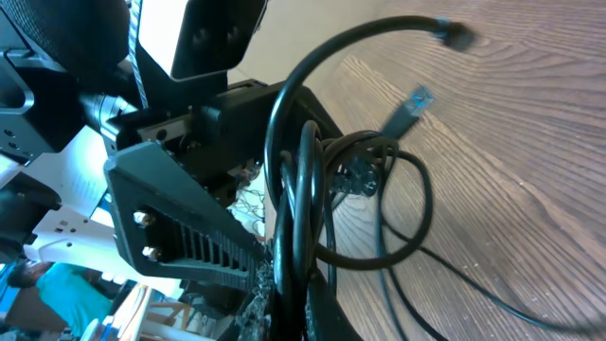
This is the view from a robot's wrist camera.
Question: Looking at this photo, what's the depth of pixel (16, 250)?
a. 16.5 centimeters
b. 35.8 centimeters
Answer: b

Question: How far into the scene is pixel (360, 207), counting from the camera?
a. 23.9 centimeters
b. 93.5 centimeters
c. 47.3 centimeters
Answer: c

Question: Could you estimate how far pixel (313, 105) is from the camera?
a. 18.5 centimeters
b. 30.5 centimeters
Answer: a

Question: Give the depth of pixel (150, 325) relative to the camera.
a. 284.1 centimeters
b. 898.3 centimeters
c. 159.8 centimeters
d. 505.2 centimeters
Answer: c

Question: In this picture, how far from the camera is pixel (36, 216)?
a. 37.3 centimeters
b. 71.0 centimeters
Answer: a

